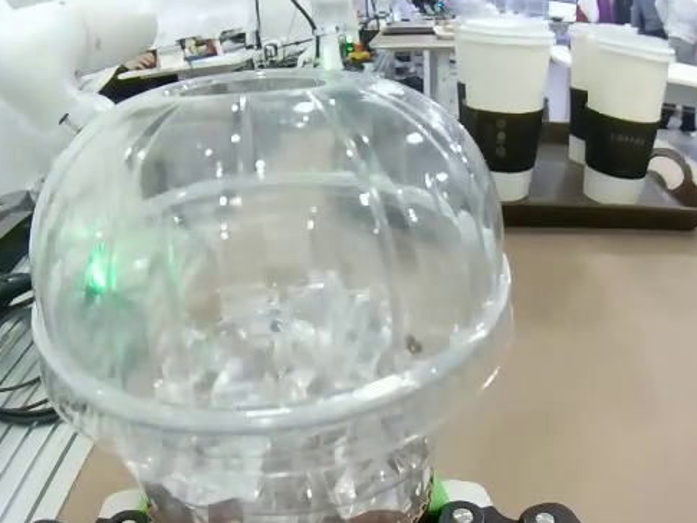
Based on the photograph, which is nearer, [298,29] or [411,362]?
[411,362]

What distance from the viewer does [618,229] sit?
444 mm

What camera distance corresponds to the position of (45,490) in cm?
37.7

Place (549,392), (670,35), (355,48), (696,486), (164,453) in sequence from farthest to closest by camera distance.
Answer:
(670,35) → (355,48) → (549,392) → (696,486) → (164,453)

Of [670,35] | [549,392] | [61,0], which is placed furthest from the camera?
[670,35]

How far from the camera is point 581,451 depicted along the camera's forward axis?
233 millimetres

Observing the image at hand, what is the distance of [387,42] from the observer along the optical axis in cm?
210.0

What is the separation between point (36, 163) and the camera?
9.836 feet

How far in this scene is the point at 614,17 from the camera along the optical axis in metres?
4.975

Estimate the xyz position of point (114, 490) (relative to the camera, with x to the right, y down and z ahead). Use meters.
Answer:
(-0.118, 0.114, 0.225)

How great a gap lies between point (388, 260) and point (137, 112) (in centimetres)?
5.4

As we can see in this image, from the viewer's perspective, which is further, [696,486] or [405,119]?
[696,486]

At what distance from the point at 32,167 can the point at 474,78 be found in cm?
339.5

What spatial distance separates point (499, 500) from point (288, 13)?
2.575 m

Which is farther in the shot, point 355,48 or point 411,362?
point 355,48

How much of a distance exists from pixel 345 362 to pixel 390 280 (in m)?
0.015

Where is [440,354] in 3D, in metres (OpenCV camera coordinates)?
(0.015, 0.015, 0.081)

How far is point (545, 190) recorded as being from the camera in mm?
520

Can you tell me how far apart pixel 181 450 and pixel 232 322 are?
0.022 meters

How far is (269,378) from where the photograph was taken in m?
0.076

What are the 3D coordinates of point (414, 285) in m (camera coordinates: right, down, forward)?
(0.011, 0.004, 0.083)

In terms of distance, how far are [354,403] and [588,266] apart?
36.8cm

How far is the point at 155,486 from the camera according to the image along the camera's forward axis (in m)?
0.083
